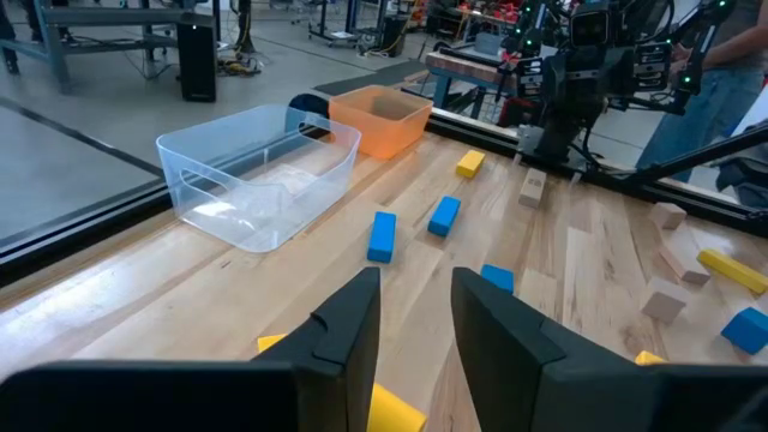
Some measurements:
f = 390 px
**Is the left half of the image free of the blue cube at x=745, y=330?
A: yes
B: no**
A

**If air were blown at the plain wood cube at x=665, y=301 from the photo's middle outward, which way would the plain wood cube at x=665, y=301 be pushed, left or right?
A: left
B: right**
B

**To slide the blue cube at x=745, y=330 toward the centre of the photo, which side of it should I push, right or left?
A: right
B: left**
A

